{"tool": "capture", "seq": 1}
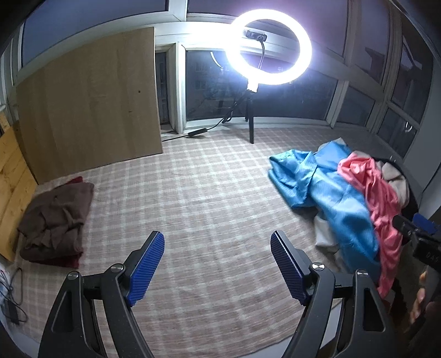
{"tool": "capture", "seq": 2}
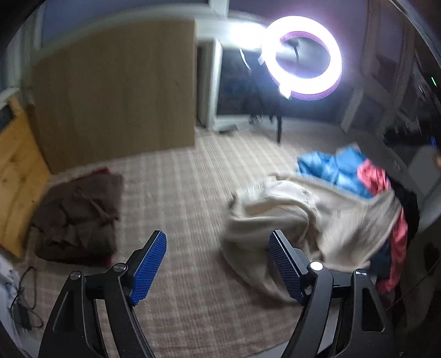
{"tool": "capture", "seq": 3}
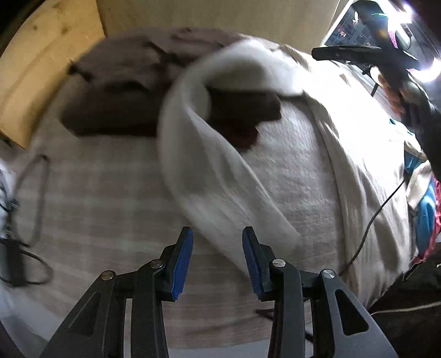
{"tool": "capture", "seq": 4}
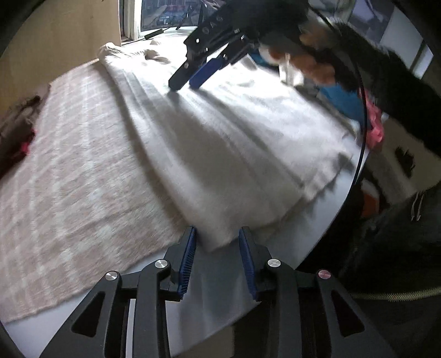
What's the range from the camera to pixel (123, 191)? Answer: 0.123 metres
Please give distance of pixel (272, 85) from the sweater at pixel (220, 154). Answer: 0.210 metres
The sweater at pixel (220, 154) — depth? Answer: 0.156 metres
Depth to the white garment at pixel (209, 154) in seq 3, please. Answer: 0.146 metres
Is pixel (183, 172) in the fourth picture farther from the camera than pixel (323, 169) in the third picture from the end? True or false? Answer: false
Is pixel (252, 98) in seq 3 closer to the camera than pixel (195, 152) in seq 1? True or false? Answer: true
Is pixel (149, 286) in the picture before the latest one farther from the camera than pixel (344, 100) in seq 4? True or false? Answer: false
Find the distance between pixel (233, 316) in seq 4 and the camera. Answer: 0.097 metres
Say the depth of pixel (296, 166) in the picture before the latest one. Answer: 0.205 metres
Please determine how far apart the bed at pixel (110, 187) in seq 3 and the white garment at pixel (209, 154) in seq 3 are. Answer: 0.115 metres
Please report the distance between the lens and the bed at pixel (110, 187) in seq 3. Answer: 0.158 metres
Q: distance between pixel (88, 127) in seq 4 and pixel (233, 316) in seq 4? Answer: 0.239 metres
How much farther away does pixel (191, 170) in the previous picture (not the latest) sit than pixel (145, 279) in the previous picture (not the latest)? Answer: 0.086 metres
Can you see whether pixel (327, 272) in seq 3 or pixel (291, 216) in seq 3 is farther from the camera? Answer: pixel (291, 216) in seq 3
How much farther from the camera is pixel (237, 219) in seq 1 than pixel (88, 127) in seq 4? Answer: 0.211 metres
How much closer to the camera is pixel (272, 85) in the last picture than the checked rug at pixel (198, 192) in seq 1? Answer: 0.142 metres
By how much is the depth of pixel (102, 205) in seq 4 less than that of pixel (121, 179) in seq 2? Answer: 0.265 metres
